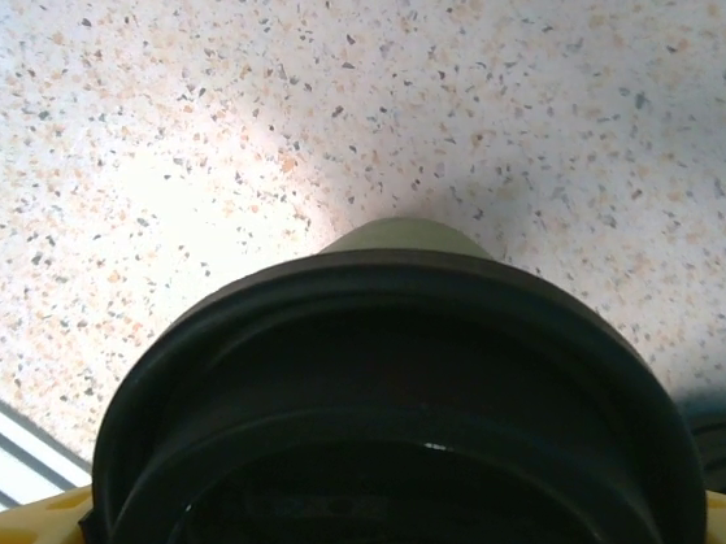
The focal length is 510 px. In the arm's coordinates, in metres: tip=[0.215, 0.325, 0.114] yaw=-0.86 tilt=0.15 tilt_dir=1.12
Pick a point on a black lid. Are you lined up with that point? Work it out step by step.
Black lid: at (403, 430)
Spot straight below the gripper: (386, 505)
Offset right in the image ≈ 0.003 m
Offset up in the image ≈ 0.033 m
Image right, in the arm's axes = (cos(yaw), sin(yaw)) = (cos(-0.86), sin(-0.86)) = (0.652, -0.758)
Image up, in the arm's axes = (-sin(yaw), cos(yaw)) = (0.758, 0.652)
Move = offset right × image right + offset up × image up = 0.003 × (0.652, -0.758) + 0.033 × (0.758, 0.652) = (0.027, 0.019) m
New position = tip + move = (0.215, 0.325) + (0.027, 0.019) = (0.242, 0.344) m
Distance to move = √(0.027² + 0.019²) = 0.033 m
Lined up (within 0.02 m)? 0.033 ≥ 0.02, so no
